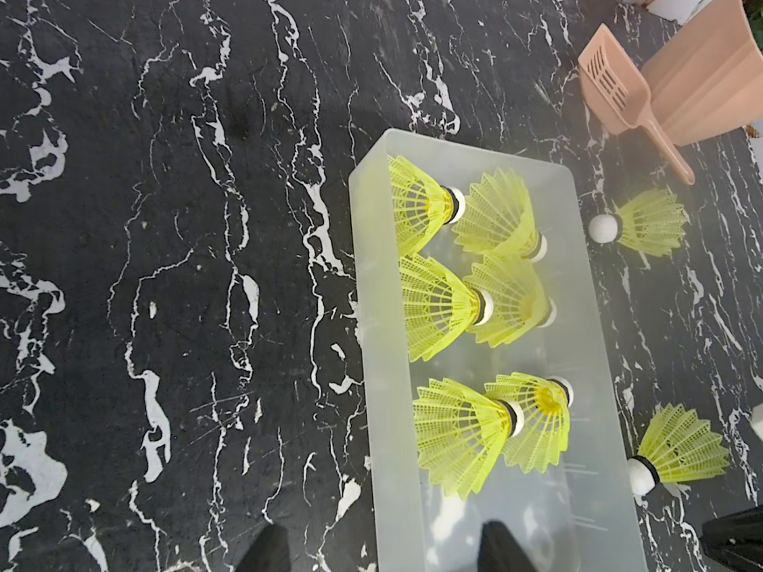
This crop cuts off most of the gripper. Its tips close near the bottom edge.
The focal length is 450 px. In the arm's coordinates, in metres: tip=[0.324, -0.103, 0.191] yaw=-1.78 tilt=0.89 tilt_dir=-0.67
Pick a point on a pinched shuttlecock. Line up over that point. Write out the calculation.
Pinched shuttlecock: at (467, 424)
Where the gripper would land: (228, 483)
Gap right in the picture ≈ 0.128 m
Gap up in the picture ≈ 0.028 m
Picture right, in the arm's axes = (cos(yaw), sin(yaw)) = (cos(-1.78), sin(-1.78)) = (-0.208, -0.978)
Picture up, in the arm's axes = (-sin(yaw), cos(yaw)) = (0.978, -0.208)
Move = gap right × picture right + gap up × picture up = 0.128 × (-0.208, -0.978) + 0.028 × (0.978, -0.208) = (0.001, -0.131) m
New position = tip + move = (0.324, -0.103) + (0.001, -0.131) = (0.325, -0.234) m
Distance to move = √(0.001² + (-0.131)²) = 0.131 m
Already lined up (within 0.02 m)? 0.131 ≥ 0.02, so no
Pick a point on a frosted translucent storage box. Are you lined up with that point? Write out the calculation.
Frosted translucent storage box: at (566, 509)
Where the gripper would land: (228, 483)
Gap right in the picture ≈ 0.250 m
Gap up in the picture ≈ -0.029 m
Picture right, in the arm's axes = (cos(yaw), sin(yaw)) = (cos(-1.78), sin(-1.78)) = (-0.208, -0.978)
Picture up, in the arm's axes = (-sin(yaw), cos(yaw)) = (0.978, -0.208)
Move = gap right × picture right + gap up × picture up = 0.250 × (-0.208, -0.978) + (-0.029) × (0.978, -0.208) = (-0.080, -0.238) m
New position = tip + move = (0.324, -0.103) + (-0.080, -0.238) = (0.244, -0.341) m
Distance to move = √((-0.080)² + (-0.238)²) = 0.251 m
Lined up (within 0.02 m)? 0.251 ≥ 0.02, so no
